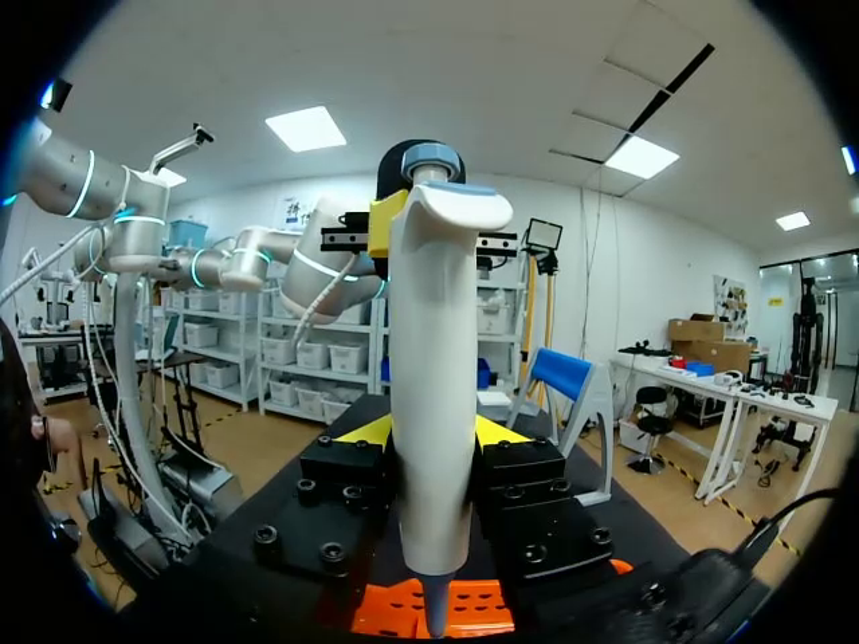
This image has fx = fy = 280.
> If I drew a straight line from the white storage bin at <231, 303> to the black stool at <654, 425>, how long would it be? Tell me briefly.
I get 3819 millimeters.
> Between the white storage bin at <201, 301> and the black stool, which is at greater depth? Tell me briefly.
My answer is the white storage bin.
